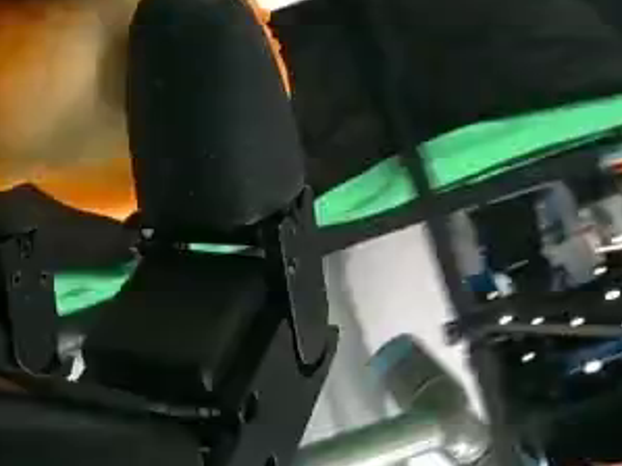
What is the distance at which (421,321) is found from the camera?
1.788 metres

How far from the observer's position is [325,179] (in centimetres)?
84.2

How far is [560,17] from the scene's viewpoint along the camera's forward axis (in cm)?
85.9

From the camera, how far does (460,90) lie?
33.09 inches

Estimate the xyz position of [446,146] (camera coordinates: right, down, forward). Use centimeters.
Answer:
(13.9, -9.1, 88.1)

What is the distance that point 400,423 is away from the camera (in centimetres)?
137.5

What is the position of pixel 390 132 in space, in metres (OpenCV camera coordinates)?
(0.077, -0.102, 0.838)

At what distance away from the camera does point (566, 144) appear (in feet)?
3.865

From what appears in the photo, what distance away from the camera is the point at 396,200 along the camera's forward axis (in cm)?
95.8

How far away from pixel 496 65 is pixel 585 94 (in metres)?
0.099

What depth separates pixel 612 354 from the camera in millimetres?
5585

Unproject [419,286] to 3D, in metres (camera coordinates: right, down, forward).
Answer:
(0.226, 0.114, 1.790)

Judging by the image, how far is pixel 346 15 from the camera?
84.1 centimetres
